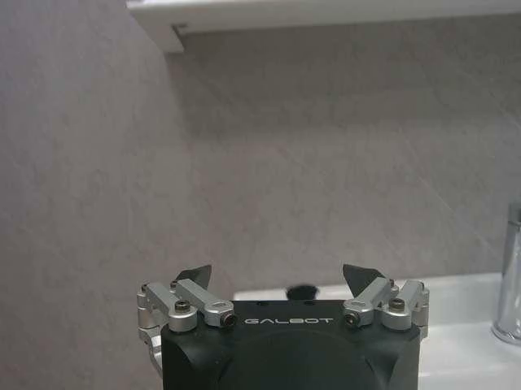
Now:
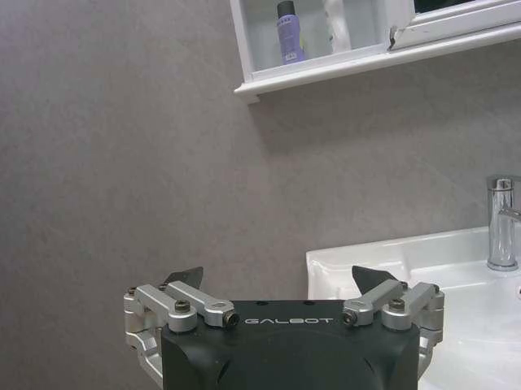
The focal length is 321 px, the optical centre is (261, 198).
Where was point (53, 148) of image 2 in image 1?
out of view
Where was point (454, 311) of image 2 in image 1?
out of view
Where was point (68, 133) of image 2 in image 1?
out of view
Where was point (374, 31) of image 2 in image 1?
out of view
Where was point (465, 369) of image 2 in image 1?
out of view
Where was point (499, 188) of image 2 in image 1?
out of view
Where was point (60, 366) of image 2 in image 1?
out of view
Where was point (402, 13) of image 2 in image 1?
out of view
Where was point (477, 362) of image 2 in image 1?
out of view
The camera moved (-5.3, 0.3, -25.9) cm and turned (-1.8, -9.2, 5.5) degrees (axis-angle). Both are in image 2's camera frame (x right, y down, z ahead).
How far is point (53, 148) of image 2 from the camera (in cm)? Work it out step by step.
Same point in image 1: out of view, so can't triangulate
Depth by eye ≈ 80.6 cm
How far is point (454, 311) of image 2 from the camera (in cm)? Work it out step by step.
Same point in image 1: out of view, so can't triangulate
Depth by eye ≈ 60.2 cm
